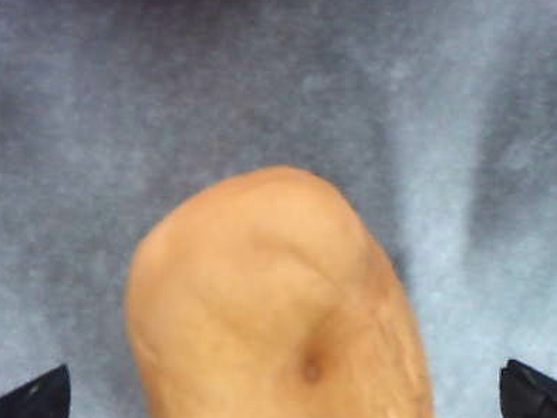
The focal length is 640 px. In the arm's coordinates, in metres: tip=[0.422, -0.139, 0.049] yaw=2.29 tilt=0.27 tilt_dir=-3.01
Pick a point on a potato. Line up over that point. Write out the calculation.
Potato: at (287, 373)
Where the gripper would land: (287, 385)
Offset right in the image ≈ -0.003 m
Offset up in the image ≈ 0.009 m
Image right, in the arm's axes = (cos(yaw), sin(yaw)) = (cos(2.29), sin(2.29)) = (-0.659, 0.752)
Image up, in the arm's axes = (-sin(yaw), cos(yaw)) = (-0.752, -0.659)
Move = offset right × image right + offset up × image up = -0.003 × (-0.659, 0.752) + 0.009 × (-0.752, -0.659) = (-0.005, -0.008) m
Target = tip + move = (0.422, -0.139) + (-0.005, -0.008) = (0.417, -0.147) m
Length of the move = √((-0.005)² + (-0.008)²) = 0.009 m
Lined up already (within 0.02 m)? 0.009 < 0.02, so yes
